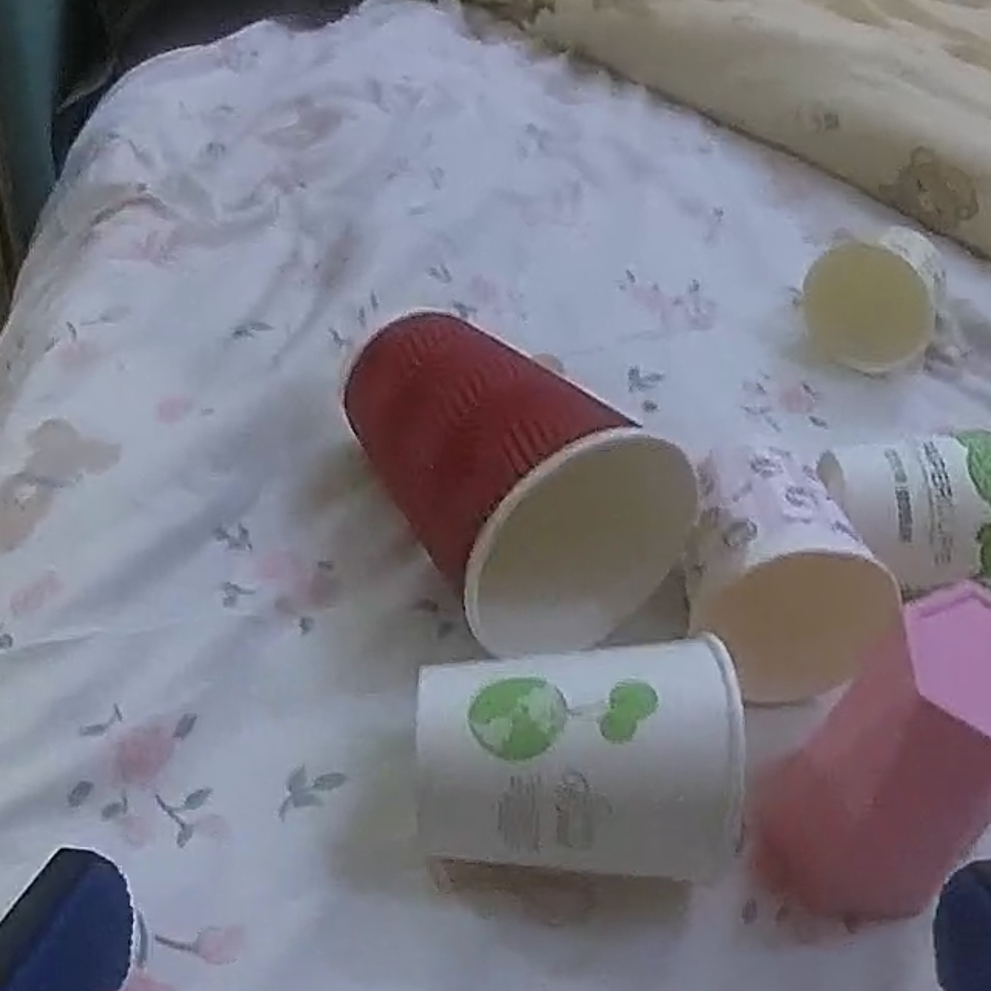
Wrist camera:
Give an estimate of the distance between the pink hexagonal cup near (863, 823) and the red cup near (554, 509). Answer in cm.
12.5
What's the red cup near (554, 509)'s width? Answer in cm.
7.4
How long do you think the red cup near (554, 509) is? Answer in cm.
13.1
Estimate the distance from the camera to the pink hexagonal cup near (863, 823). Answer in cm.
24.3
